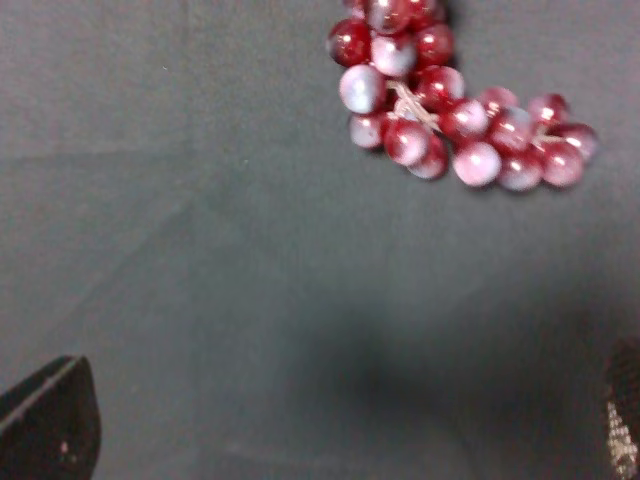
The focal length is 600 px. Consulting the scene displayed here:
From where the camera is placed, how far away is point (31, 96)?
0.26 m

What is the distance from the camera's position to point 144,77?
0.872 feet

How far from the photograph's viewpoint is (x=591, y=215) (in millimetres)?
290

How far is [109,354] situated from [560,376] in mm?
216

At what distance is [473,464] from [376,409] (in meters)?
0.06

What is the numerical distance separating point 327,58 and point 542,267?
0.14 meters

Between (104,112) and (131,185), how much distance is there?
0.109 feet

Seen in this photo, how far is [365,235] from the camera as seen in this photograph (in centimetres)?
28.2

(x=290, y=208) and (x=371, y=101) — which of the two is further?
(x=290, y=208)

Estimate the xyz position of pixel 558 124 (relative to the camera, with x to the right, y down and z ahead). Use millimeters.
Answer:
(104, -53, 272)

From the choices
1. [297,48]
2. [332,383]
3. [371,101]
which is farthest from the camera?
[332,383]

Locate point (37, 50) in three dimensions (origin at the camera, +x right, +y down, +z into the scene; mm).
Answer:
(-123, -82, 261)

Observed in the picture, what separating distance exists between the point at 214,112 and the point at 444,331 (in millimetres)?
148

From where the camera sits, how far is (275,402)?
290 mm

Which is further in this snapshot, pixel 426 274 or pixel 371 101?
pixel 426 274

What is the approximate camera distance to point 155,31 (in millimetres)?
264

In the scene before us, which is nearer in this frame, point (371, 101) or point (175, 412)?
point (371, 101)

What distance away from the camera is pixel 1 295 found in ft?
0.89

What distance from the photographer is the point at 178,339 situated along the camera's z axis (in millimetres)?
281

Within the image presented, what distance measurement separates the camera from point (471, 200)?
284 mm

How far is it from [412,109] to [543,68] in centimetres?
7.2

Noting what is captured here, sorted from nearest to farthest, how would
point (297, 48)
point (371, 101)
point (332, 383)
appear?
point (371, 101) < point (297, 48) < point (332, 383)

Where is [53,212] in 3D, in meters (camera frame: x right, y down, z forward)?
(-0.120, -0.014, 0.269)
